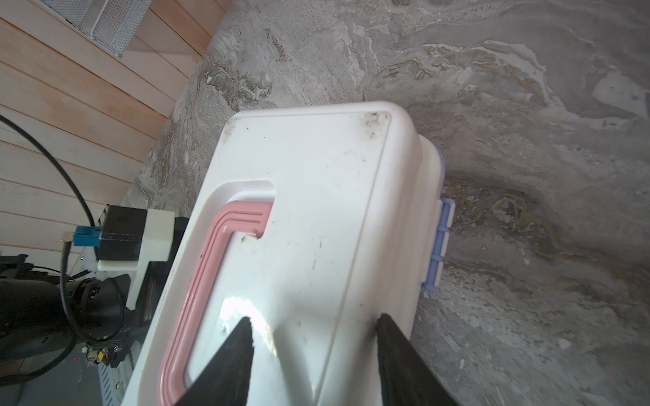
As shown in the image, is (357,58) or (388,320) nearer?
(388,320)

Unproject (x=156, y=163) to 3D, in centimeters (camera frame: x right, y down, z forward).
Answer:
(-39.6, -8.8, 50.6)

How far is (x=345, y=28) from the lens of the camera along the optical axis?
12.59 inches

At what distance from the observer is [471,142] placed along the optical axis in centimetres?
20.5

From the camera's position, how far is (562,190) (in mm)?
171

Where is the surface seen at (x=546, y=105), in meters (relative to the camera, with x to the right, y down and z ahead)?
(0.170, -0.071, 0.188)

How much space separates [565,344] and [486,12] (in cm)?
26.6

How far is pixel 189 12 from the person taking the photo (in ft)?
1.803

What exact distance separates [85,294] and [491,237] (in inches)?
13.98

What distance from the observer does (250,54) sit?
428mm

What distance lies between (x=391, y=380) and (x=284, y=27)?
48.1cm

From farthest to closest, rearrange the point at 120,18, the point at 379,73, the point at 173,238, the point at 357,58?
the point at 120,18 > the point at 357,58 > the point at 379,73 > the point at 173,238

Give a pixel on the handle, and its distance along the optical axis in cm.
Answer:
(210,264), 13.6 cm

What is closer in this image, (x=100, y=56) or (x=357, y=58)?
(x=357, y=58)

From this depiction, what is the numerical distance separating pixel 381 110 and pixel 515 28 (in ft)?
0.686

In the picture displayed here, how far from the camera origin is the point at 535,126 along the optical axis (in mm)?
188

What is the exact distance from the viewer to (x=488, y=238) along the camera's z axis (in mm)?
182

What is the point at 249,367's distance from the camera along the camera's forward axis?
8.7cm
